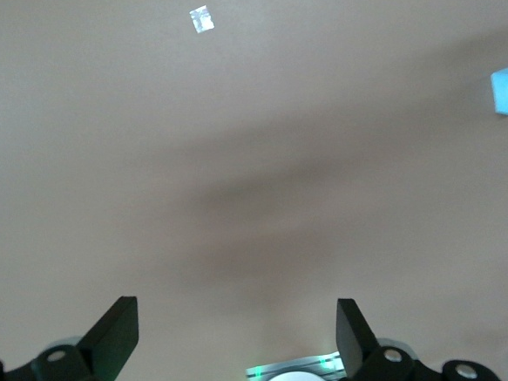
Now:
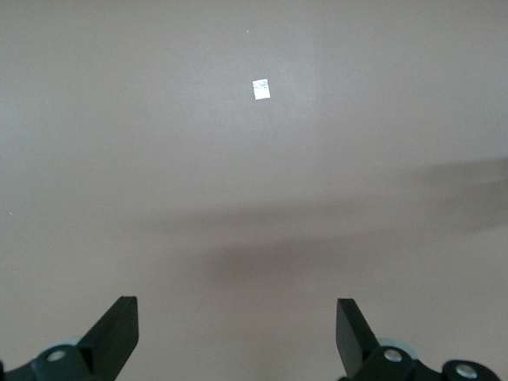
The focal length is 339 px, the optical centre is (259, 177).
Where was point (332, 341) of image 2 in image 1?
[324, 269]
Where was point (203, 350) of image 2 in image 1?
[201, 297]
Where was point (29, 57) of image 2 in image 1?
out of view
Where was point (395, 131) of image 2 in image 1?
[362, 42]
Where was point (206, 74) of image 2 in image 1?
[134, 12]
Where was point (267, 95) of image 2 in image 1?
[210, 25]
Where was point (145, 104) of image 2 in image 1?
[75, 61]
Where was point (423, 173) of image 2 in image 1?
[399, 86]
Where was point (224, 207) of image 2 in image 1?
[190, 158]
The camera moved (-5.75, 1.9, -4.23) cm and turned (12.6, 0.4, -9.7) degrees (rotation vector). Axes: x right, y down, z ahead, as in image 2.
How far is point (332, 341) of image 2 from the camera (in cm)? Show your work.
In image 1: (324, 269)
Lens distortion: small
Without the rotation = (324, 269) rotated by (-12.6, -0.4, 9.7) degrees = (303, 366)
Shift in x = 303 − 332 = -29 px
Pixels from centre = 303 − 259 = 44 px
Depth = (focal length × move right − pixels from centre × move ahead) / shift = (339 × (-5.75) − 44 × (-4.23)) / (-29) = (-1949.25 − (-186.12)) / (-29) = -1763.13 / (-29) = 60.8 cm
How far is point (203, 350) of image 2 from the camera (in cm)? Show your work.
In image 1: (201, 297)
Lens distortion: small
Without the rotation = (201, 297) rotated by (-12.6, -0.4, 9.7) degrees = (164, 376)
Shift in x = 164 − 203 = -39 px
Pixels from centre = 164 − 259 = -95 px
Depth = (focal length × move right − pixels from centre × move ahead) / shift = (339 × (-5.75) − (-95) × (-4.23)) / (-39) = (-1949.25 − 401.85) / (-39) = -2351.1 / (-39) = 60.3 cm
